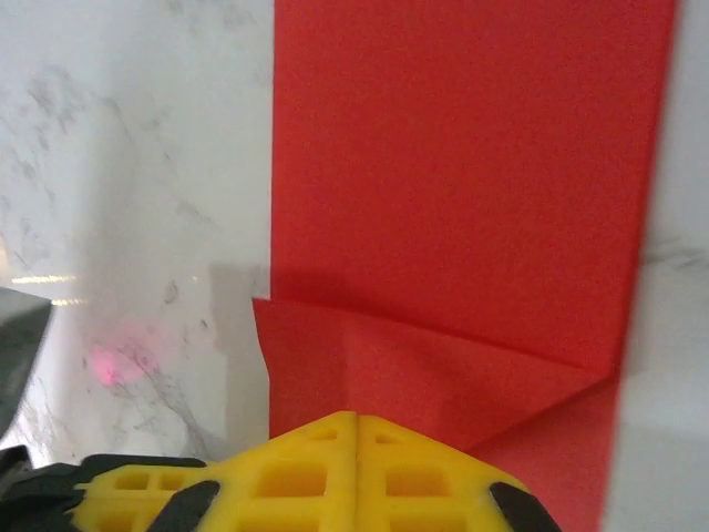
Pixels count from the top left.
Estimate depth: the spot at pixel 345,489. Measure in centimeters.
about 6.2 cm

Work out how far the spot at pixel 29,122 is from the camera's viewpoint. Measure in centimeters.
about 28.0 cm

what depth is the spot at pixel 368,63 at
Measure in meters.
about 0.111 m

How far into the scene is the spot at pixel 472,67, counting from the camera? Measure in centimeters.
about 9.4 cm

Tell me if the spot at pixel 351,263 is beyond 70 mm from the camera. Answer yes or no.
yes

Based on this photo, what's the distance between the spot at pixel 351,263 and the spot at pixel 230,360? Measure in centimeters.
about 7.0 cm

